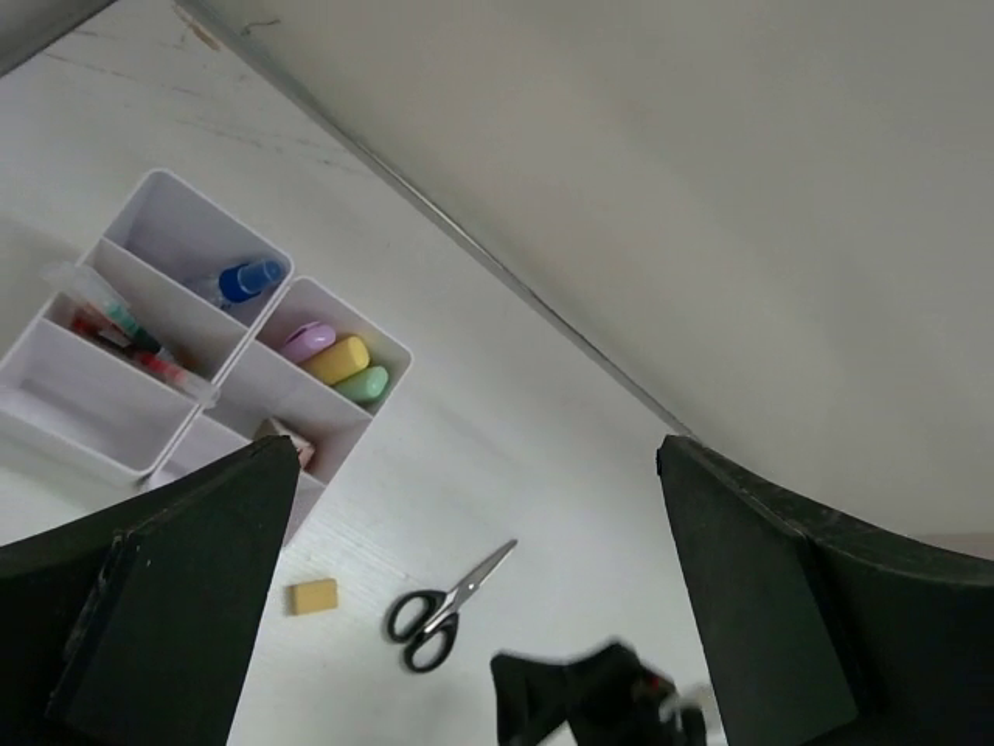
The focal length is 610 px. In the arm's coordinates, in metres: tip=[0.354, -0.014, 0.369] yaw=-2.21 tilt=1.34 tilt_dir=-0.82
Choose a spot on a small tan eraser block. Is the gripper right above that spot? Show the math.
Small tan eraser block: at (308, 597)
Where the gripper would land: (175, 564)
Error right in the picture ≈ 0.093 m
Error up in the picture ≈ -0.019 m
Picture right, in the arm's axes = (cos(yaw), sin(yaw)) = (cos(-2.21), sin(-2.21)) = (-0.597, -0.803)
Picture up, in the arm's axes = (-sin(yaw), cos(yaw)) = (0.803, -0.597)
Move = error right * picture right + error up * picture up = 0.093 * (-0.597, -0.803) + (-0.019) * (0.803, -0.597) = (-0.071, -0.063) m
New position = tip + move = (0.354, -0.014) + (-0.071, -0.063) = (0.283, -0.077) m
Distance to move = sqrt((-0.071)^2 + (-0.063)^2) = 0.095 m
Lined up (within 0.02 m)? 0.095 >= 0.02, so no
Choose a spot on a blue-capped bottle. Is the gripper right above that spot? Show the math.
Blue-capped bottle: at (225, 288)
Where the gripper would land: (175, 564)
Error right in the picture ≈ -0.018 m (measured parallel to the ground, though from here the point appears right of the landing spot)
Error up in the picture ≈ 0.162 m
Picture right, in the arm's axes = (cos(yaw), sin(yaw)) = (cos(-2.21), sin(-2.21)) = (-0.597, -0.803)
Picture up, in the arm's axes = (-sin(yaw), cos(yaw)) = (0.803, -0.597)
Move = error right * picture right + error up * picture up = -0.018 * (-0.597, -0.803) + 0.162 * (0.803, -0.597) = (0.141, -0.082) m
New position = tip + move = (0.354, -0.014) + (0.141, -0.082) = (0.495, -0.096) m
Distance to move = sqrt(0.141^2 + (-0.082)^2) = 0.163 m
Lined up (within 0.02 m)? 0.163 >= 0.02, so no
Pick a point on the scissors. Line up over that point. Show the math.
Scissors: at (437, 620)
Where the gripper would land: (175, 564)
Error right in the picture ≈ 0.210 m
Error up in the picture ≈ -0.035 m
Picture right, in the arm's axes = (cos(yaw), sin(yaw)) = (cos(-2.21), sin(-2.21)) = (-0.597, -0.803)
Picture up, in the arm's axes = (-sin(yaw), cos(yaw)) = (0.803, -0.597)
Move = error right * picture right + error up * picture up = 0.210 * (-0.597, -0.803) + (-0.035) * (0.803, -0.597) = (-0.153, -0.148) m
New position = tip + move = (0.354, -0.014) + (-0.153, -0.148) = (0.201, -0.162) m
Distance to move = sqrt((-0.153)^2 + (-0.148)^2) = 0.213 m
Lined up already (within 0.02 m)? 0.213 >= 0.02, so no
